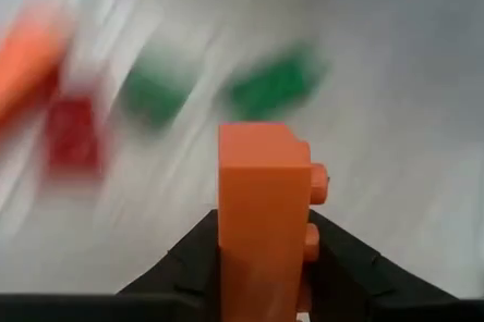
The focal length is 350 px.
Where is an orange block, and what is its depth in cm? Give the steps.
Position in the image: (283, 168)
Opposite edges: (218, 241), (304, 241)
Size in the image = 304 - 218 = 86 px
Physical size ≈ 1.9 cm
Distance from the camera = focal length * physical size / size in the image = 350 * 1.9 / 86 = 7.7 cm
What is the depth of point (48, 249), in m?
0.175
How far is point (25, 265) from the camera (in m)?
0.170
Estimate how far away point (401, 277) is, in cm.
6.5
